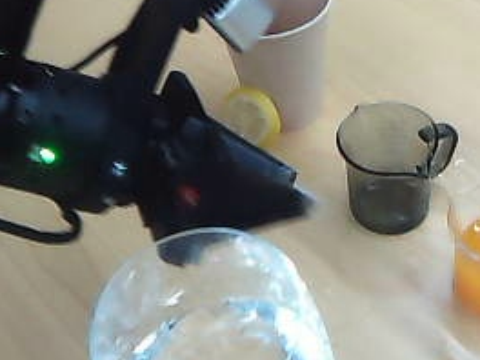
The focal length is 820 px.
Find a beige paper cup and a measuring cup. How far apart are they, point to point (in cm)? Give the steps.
Beige paper cup: at (280, 66), depth ~ 51.4 cm
Measuring cup: at (393, 148), depth ~ 48.1 cm
Difference across the image ~ 8.4 cm
Depth difference = 51.4 - 48.1 = 3.3 cm
Distance = sqrt(difference across the image**2 + depth difference**2) = sqrt(8.4**2 + 3.3**2) = 9.0 cm
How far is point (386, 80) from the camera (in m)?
0.595
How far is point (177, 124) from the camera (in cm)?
35.5
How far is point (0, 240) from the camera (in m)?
0.528
